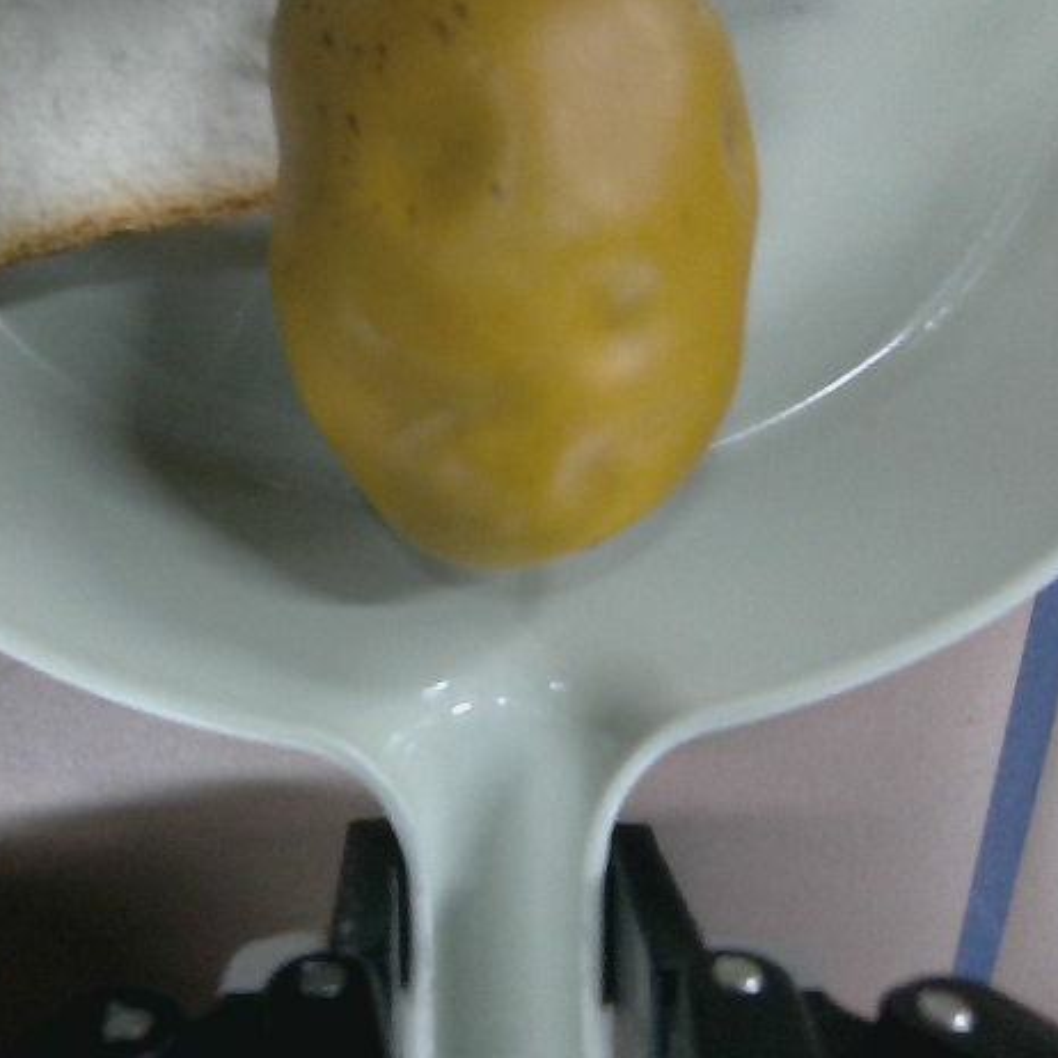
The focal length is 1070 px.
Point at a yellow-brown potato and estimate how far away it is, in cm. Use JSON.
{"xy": [514, 227], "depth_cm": 11.8}
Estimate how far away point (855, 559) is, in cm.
15.4
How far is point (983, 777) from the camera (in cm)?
23.3
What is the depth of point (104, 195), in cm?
15.0
